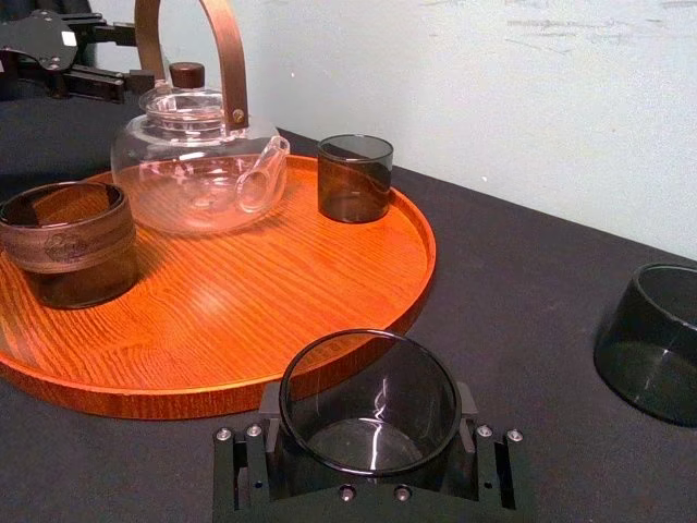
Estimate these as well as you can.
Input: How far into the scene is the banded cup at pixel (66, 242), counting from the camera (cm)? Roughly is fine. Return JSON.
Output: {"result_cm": 24}
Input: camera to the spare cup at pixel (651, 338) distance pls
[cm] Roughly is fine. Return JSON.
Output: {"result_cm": 21}
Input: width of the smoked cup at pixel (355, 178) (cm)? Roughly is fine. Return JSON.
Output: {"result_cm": 6}
